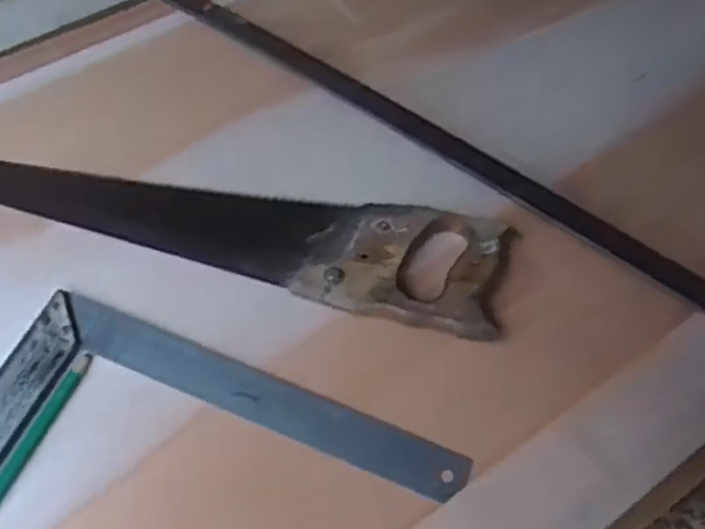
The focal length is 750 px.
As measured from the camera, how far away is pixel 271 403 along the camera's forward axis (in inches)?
22.49

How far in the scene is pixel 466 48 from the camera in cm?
86.4

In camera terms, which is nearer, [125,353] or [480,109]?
[125,353]

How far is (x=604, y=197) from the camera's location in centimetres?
72.8

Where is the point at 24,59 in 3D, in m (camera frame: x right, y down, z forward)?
(-0.320, -0.200, 0.729)

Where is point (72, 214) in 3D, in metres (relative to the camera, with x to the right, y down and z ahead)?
(-0.252, -0.045, 0.667)

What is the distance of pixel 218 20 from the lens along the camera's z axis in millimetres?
745

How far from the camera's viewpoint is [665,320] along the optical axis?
59.3 centimetres

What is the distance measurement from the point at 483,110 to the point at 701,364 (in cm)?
38.9

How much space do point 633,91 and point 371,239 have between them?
0.343 meters

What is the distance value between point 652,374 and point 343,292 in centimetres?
24.1

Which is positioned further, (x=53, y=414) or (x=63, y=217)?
(x=63, y=217)

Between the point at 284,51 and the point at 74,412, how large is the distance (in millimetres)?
381

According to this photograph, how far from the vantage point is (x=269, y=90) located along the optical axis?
692mm

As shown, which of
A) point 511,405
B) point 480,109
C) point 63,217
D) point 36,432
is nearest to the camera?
point 36,432

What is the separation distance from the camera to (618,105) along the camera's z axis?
0.786 meters

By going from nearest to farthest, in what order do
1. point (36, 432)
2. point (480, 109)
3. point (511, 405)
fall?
point (36, 432) → point (511, 405) → point (480, 109)

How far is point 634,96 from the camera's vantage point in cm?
77.8

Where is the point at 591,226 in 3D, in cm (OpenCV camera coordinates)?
(19.5, -3.0, 62.0)

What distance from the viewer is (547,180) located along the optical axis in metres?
0.784

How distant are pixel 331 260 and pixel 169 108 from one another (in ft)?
0.734

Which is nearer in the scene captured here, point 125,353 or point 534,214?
point 125,353

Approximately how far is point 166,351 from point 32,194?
0.704 feet
